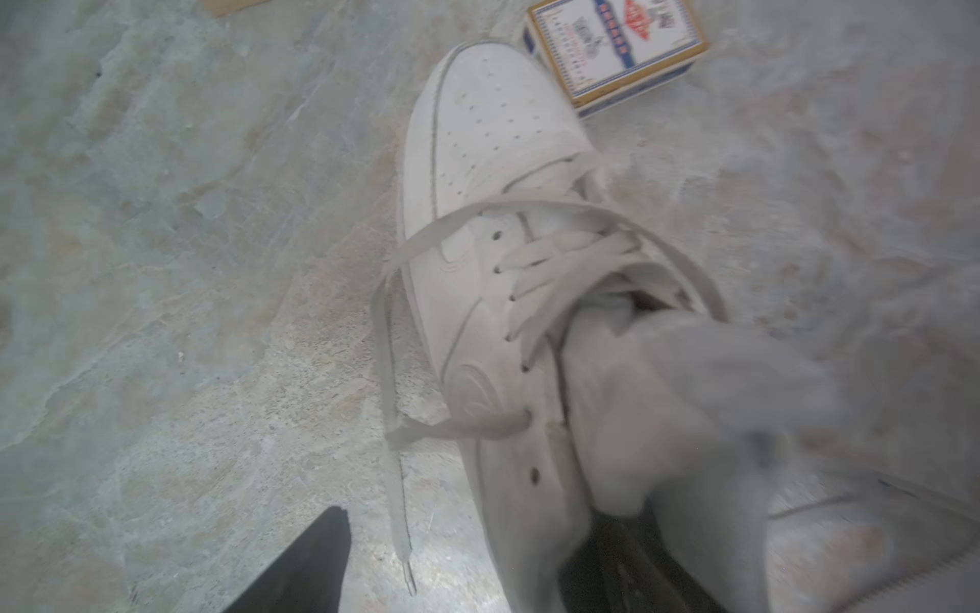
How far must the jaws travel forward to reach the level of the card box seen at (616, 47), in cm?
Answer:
Around 16.2 centimetres.
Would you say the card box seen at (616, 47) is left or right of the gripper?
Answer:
Right.
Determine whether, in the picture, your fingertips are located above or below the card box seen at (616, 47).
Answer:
Below.
